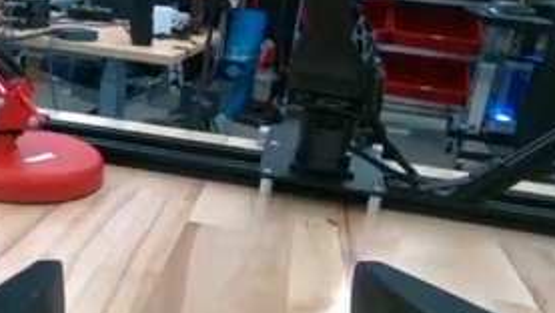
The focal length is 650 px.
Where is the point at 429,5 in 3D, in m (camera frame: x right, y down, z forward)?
(0.817, -0.837, 3.860)

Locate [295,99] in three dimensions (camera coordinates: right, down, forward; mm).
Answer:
(15, -56, 664)

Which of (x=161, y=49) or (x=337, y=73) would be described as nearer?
(x=337, y=73)

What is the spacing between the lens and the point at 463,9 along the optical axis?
3.829 metres

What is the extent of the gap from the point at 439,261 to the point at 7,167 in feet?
1.263

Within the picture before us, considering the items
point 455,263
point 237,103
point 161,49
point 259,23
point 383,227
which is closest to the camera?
point 455,263

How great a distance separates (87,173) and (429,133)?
344.5cm

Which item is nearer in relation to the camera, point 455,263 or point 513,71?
point 455,263

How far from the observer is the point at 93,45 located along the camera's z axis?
1.833 m

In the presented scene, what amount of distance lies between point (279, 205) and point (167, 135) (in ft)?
0.703

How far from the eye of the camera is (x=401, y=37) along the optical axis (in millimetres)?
3893

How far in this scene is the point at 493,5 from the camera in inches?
151.37

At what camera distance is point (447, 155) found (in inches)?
142.26

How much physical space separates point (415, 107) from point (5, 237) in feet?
11.861

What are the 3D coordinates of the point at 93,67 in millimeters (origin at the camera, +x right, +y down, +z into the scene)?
(-765, -371, 2619)

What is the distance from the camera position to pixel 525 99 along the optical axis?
3646 mm

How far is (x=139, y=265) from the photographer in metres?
0.474

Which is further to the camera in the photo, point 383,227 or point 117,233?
point 383,227

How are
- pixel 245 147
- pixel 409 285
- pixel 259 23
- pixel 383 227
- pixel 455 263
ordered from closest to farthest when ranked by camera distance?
pixel 409 285, pixel 455 263, pixel 383 227, pixel 245 147, pixel 259 23

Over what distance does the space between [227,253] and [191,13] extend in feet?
6.482

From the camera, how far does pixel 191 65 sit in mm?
2366

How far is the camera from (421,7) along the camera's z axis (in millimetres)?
3879

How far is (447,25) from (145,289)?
3685 millimetres
